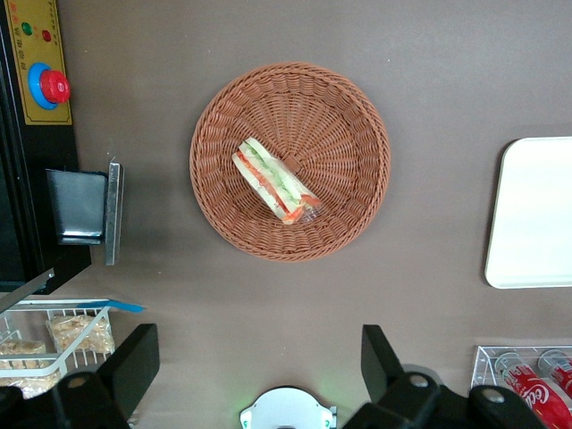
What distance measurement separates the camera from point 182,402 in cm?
71.2

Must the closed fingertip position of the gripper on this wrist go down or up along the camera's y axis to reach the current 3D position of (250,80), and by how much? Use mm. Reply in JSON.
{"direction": "up", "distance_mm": 240}

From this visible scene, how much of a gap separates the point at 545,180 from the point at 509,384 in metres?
0.38

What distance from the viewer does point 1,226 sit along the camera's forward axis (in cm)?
43.3

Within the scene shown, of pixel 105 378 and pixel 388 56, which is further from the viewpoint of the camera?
pixel 388 56

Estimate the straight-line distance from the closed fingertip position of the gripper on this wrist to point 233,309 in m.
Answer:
0.50

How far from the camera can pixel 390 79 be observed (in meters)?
0.52

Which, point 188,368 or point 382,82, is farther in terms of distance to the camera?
point 188,368

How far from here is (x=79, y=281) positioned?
626 mm

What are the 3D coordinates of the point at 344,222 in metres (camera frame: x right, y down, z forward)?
(0.089, 0.006, 0.552)

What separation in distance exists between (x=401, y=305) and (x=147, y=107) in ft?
1.81

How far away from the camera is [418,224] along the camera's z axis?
59.3 centimetres

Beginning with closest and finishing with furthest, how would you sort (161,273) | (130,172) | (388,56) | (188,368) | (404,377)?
(404,377)
(388,56)
(130,172)
(161,273)
(188,368)

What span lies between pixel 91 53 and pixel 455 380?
86.7 centimetres

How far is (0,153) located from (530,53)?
72.4 cm

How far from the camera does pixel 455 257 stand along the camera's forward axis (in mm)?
612

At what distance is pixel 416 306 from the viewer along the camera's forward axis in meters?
0.64

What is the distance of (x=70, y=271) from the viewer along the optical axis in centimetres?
52.5

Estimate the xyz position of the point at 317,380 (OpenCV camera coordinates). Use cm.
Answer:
(5.9, 32.4, 69.4)

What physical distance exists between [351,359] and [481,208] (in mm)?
369

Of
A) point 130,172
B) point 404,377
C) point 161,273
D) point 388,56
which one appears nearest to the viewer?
point 404,377

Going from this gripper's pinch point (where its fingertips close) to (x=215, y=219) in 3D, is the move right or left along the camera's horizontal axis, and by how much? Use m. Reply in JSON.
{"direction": "left", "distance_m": 0.099}

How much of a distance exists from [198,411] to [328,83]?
682 mm

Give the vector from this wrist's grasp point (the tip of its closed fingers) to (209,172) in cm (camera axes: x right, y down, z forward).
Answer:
(-10.8, -12.5, 36.7)

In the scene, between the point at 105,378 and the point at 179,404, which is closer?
the point at 105,378

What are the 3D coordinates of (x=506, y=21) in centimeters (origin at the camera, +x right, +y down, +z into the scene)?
(31.5, -28.6, 49.8)

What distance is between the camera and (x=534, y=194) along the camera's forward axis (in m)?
0.57
